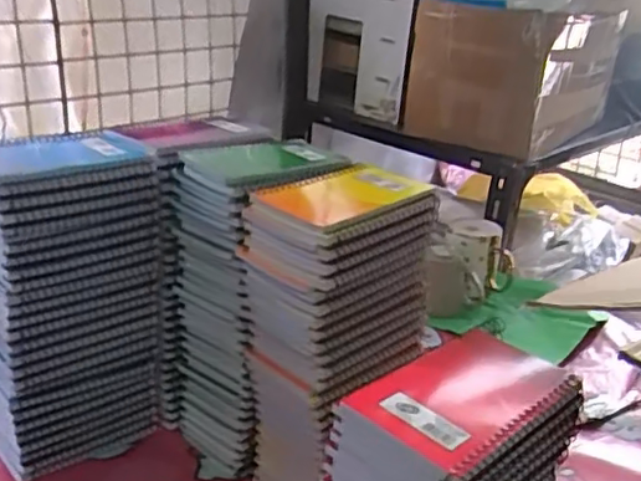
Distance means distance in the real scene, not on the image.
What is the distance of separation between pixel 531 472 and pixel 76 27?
0.96 meters

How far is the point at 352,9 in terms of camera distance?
1.26 m

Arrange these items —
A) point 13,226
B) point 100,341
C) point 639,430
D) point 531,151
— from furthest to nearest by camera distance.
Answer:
1. point 531,151
2. point 639,430
3. point 100,341
4. point 13,226

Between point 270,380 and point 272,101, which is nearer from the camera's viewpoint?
point 270,380

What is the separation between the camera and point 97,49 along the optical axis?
1.16m

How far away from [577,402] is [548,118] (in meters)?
0.75

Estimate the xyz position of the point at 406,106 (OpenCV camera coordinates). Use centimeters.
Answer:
(13.9, -21.5, 121.3)

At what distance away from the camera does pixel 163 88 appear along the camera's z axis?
1.25 meters

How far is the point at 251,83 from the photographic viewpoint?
4.540 ft

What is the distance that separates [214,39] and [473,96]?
492 mm

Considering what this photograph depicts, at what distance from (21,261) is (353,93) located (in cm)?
83.9

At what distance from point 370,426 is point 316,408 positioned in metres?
0.19

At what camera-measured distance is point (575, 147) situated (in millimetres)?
1178

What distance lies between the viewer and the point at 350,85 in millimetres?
1353

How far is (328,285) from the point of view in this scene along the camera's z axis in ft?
1.79

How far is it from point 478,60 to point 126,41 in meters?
0.53

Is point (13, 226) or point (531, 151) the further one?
point (531, 151)

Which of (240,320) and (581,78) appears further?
(581,78)

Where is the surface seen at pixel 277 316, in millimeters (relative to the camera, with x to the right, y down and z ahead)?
(-33, 60, 591)

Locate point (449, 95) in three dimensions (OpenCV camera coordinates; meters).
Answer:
(0.194, -0.218, 1.132)

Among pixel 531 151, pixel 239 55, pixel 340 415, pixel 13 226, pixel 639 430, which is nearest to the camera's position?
pixel 340 415

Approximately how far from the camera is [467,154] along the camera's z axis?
45.01 inches

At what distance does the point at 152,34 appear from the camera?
1.22 m
